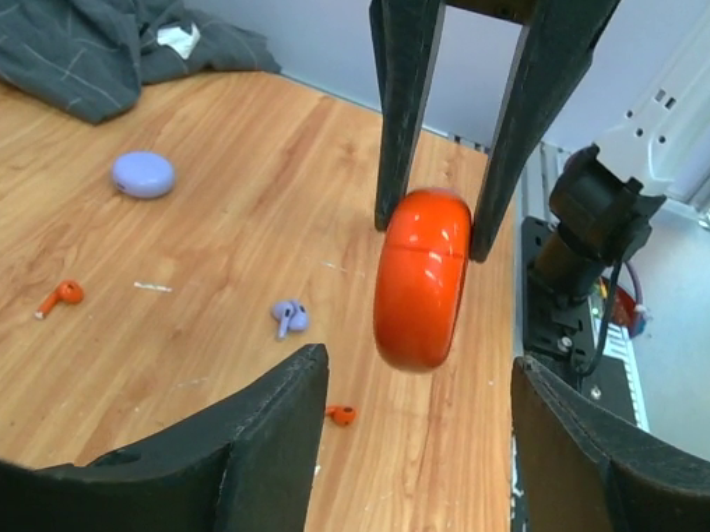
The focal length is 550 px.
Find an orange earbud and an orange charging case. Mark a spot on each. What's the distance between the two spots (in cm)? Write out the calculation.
Orange earbud: pixel (69, 293), depth ≈ 37.1 cm
Orange charging case: pixel (424, 260), depth ≈ 12.5 cm
Offset across the image ≈ 24.1 cm
Depth offset = 37.1 - 12.5 = 24.6 cm
Total distance = sqrt(offset across the image^2 + depth offset^2) = sqrt(24.1^2 + 24.6^2) = 34.4 cm
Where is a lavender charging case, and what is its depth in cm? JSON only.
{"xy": [140, 175], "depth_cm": 45.6}
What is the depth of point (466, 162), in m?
0.684
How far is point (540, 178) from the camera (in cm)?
72.0
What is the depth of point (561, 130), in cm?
78.0
